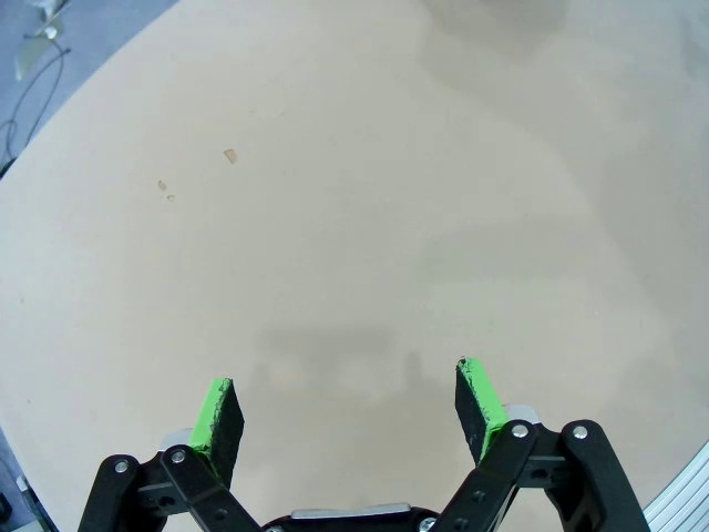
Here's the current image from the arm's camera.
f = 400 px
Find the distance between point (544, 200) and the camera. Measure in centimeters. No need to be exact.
24 cm.
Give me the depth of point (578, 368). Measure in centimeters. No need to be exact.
23 cm.
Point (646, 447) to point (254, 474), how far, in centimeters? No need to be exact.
28 cm.
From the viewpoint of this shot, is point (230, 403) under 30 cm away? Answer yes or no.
Yes.
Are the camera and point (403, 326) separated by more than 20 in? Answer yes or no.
No.
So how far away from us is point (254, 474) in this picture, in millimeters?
248 mm.
